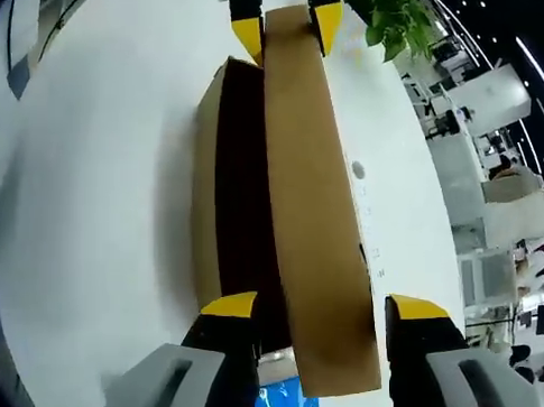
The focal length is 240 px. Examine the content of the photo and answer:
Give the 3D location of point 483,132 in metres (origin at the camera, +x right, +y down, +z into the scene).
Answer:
(4.926, -1.655, 3.707)

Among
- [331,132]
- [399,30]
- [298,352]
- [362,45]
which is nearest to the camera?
[298,352]

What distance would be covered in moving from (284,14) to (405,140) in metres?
0.659

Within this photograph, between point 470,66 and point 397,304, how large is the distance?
697.5cm

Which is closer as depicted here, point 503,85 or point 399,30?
point 399,30

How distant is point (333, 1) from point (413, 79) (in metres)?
3.179

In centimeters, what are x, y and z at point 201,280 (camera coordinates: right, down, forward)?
(-6.9, 7.3, 21.1)

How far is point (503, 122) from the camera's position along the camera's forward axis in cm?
323.1

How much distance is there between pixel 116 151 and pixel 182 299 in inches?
6.85

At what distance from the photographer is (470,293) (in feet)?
4.134

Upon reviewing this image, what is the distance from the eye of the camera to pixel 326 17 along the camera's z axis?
131 mm

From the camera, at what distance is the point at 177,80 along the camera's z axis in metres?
0.281

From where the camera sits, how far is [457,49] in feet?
12.207

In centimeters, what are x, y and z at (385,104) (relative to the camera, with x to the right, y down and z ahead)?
(35.7, -32.1, 65.1)

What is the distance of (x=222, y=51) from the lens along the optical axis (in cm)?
33.8

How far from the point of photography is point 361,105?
54.9cm

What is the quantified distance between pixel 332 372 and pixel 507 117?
644.0cm

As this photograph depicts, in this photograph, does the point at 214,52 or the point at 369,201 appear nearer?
the point at 214,52

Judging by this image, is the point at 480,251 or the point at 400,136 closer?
the point at 400,136

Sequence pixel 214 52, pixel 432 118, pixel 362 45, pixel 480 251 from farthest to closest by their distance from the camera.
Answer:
pixel 432 118, pixel 480 251, pixel 362 45, pixel 214 52

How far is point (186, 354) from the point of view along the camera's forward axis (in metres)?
0.059

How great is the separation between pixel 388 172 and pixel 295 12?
1.524 ft

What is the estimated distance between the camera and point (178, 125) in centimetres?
27.1
